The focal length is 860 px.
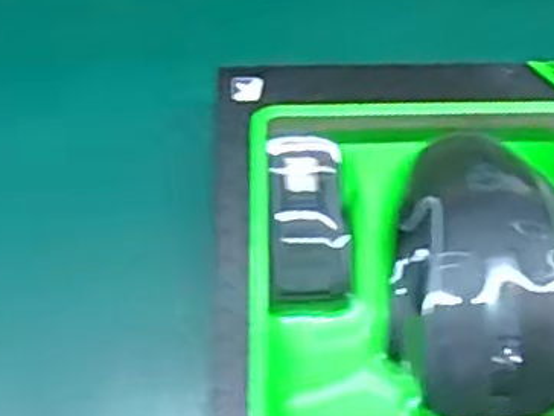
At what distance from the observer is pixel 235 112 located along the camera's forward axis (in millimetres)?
330

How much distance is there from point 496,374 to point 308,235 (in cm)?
8.7

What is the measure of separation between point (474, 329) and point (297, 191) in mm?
85

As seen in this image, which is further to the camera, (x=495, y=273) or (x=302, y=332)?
(x=302, y=332)

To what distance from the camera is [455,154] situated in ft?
1.157

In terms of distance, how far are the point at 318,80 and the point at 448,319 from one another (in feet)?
0.344

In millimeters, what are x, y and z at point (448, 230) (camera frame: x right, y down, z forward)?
(65, 9, 324)

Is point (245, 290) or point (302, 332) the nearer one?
point (245, 290)

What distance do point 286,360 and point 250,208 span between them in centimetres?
6.4

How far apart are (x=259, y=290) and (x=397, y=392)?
0.070 meters

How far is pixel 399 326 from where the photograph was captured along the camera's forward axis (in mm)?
332

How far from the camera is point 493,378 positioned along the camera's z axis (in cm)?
31.2

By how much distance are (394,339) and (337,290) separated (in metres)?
0.030

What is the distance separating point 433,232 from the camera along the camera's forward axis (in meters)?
0.326

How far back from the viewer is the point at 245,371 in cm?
29.8

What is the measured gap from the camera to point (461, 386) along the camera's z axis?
1.037 ft

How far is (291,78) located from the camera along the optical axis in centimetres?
33.9

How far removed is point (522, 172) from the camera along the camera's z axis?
0.337m

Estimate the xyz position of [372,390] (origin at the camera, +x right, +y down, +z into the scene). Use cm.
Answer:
(3.7, 7.0, 33.0)

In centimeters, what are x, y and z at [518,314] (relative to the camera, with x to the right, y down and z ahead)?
(8.8, 3.9, 31.2)

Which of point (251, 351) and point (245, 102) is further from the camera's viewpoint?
point (245, 102)
